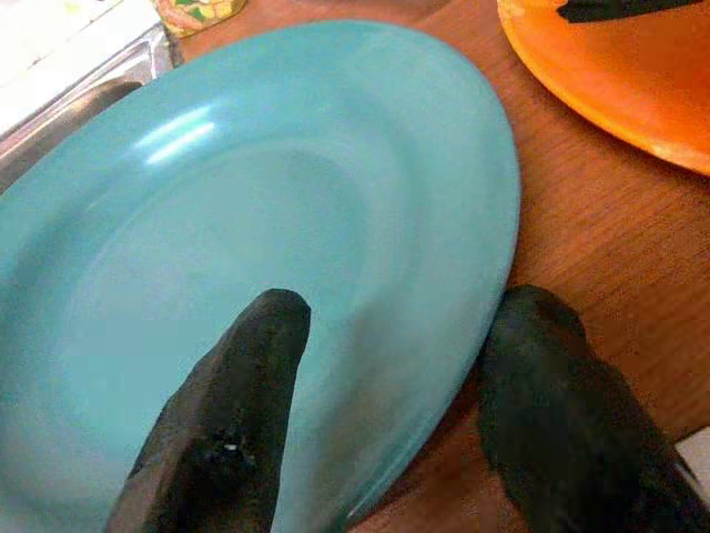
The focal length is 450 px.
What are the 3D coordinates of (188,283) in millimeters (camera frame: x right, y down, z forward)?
(-61, 7, 164)

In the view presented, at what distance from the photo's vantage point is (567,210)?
12.1 centimetres

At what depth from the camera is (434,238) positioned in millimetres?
119

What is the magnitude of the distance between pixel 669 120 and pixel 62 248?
0.761ft

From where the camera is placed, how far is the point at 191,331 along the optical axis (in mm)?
149

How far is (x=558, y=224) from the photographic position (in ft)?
0.393

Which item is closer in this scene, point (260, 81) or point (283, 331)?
point (283, 331)

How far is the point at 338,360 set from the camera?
0.118 m

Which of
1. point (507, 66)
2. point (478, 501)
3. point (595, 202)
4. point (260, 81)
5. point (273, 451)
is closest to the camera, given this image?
point (273, 451)

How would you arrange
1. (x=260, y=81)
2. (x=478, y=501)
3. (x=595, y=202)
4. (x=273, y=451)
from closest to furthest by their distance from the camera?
(x=273, y=451) → (x=478, y=501) → (x=595, y=202) → (x=260, y=81)

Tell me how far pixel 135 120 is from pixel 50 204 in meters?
0.056

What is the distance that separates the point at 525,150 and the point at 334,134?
71mm

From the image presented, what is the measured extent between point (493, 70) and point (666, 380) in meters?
0.122

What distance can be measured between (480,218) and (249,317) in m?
0.061

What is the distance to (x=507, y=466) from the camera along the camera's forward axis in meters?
0.076

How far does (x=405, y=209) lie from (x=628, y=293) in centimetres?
6.2

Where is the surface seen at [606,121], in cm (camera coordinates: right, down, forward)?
(6.8, -3.8, 11.8)

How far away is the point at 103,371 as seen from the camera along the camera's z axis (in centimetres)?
15.4

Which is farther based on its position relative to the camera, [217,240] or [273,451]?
[217,240]

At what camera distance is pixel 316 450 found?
0.097 meters

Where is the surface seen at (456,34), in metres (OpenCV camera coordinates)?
(0.044, -0.098, 0.189)

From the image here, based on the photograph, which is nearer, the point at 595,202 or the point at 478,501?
the point at 478,501

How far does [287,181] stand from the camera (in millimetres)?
172
